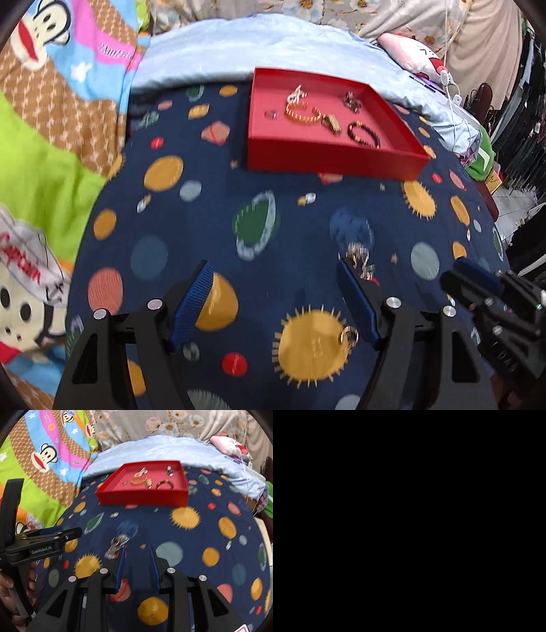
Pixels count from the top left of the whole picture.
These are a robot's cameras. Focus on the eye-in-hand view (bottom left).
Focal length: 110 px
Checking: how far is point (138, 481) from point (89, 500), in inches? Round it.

8 in.

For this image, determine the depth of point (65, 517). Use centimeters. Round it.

32 cm.

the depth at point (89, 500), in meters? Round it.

0.35 m.

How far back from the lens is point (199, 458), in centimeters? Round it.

39 cm.

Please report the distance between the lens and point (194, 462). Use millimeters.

354 mm.

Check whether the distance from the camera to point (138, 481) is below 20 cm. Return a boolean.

False

